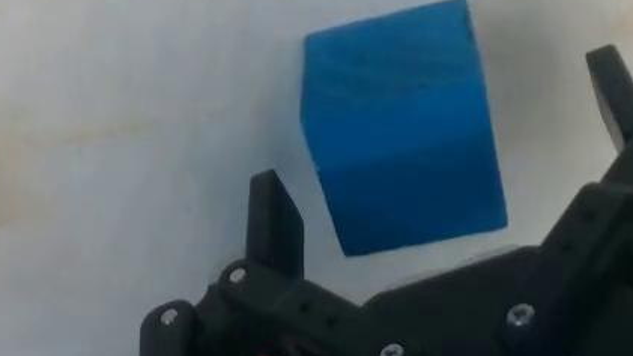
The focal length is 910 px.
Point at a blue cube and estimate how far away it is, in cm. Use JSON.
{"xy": [397, 126], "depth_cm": 23.5}
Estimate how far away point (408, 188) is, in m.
0.25
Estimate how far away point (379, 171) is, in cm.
24.3
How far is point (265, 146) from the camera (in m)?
0.30
